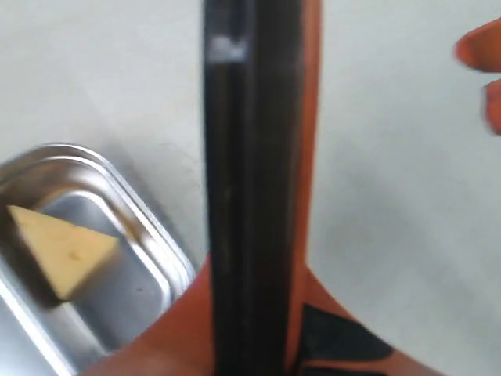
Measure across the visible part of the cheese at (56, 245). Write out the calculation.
Actual size ≈ 3.9 cm
Opposite edges: (46, 279), (65, 221)
Size in the image = √((65 - 46)² + (279 - 221)²) = 61 px
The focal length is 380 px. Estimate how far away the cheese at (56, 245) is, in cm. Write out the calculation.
Depth = focal length · actual size / size in the image = 380 · 3.9 / 61 = 24.3 cm
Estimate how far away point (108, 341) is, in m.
0.277
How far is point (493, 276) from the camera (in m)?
0.388
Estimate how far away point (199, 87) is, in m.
0.370
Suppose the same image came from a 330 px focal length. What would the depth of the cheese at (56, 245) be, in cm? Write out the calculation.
Depth = focal length · actual size / size in the image = 330 · 3.9 / 61 = 21.1 cm
